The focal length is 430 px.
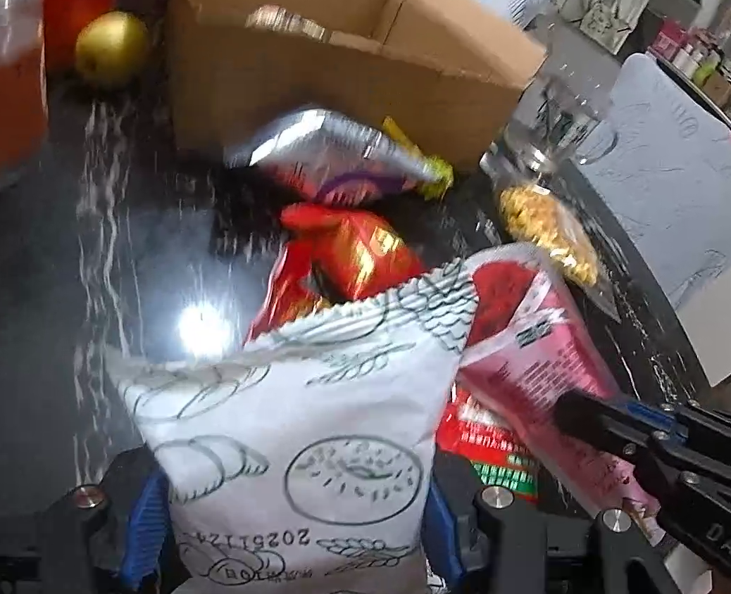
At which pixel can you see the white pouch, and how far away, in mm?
(297, 443), 81 mm

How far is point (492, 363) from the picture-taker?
0.179m

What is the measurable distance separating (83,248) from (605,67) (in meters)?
2.475

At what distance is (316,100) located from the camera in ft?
0.743

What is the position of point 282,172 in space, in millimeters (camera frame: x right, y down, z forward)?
(-39, -61, 200)

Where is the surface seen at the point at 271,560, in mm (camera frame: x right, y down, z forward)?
(-19, 59, 82)

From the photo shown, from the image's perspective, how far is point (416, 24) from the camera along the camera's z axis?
374 millimetres

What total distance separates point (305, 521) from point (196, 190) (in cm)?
18.7

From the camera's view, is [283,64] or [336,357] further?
[283,64]

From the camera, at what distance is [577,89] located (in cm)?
33.7

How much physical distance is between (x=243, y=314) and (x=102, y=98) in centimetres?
19.8

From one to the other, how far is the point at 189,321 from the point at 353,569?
0.401 feet

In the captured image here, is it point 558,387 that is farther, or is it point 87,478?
point 558,387

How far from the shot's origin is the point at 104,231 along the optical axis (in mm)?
176

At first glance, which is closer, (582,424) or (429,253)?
(582,424)

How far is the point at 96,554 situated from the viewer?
54mm

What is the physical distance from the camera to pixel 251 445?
3.14 inches

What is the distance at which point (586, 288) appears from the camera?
10.75 inches
